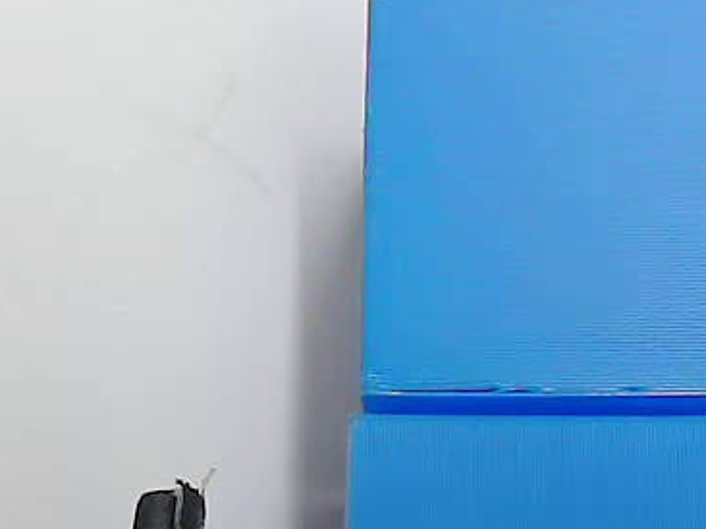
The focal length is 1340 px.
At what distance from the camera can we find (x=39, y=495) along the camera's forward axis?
0.170 meters

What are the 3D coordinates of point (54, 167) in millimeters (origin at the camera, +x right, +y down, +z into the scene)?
(-42, -14, 186)

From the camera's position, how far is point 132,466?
0.171m

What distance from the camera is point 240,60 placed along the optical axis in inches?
7.53

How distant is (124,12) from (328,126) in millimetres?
36

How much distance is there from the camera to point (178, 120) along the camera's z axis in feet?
0.617

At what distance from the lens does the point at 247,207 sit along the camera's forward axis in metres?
0.184

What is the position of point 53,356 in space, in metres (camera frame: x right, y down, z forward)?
(-0.040, 0.012, 0.176)

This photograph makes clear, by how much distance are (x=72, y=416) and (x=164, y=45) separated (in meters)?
0.057

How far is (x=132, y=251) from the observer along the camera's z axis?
18.1 centimetres

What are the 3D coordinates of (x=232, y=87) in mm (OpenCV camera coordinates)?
(-17, -25, 190)

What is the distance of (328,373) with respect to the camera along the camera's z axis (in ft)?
0.585

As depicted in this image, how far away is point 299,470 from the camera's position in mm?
173

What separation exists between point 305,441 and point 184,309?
0.024 meters

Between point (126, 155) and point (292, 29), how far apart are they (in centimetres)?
3.1

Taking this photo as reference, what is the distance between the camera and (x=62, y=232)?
0.182 metres
